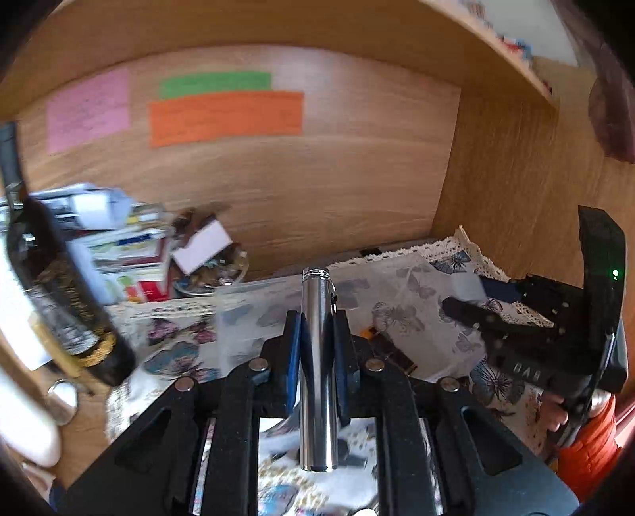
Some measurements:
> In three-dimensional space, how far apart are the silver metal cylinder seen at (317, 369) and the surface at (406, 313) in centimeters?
about 25.0 centimetres
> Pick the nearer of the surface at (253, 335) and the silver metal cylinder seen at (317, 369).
the silver metal cylinder seen at (317, 369)
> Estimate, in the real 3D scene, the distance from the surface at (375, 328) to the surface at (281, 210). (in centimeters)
about 21.8 centimetres
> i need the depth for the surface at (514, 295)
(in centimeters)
about 16.5 centimetres
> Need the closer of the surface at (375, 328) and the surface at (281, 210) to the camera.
the surface at (375, 328)
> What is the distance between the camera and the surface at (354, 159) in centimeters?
about 36.3 centimetres
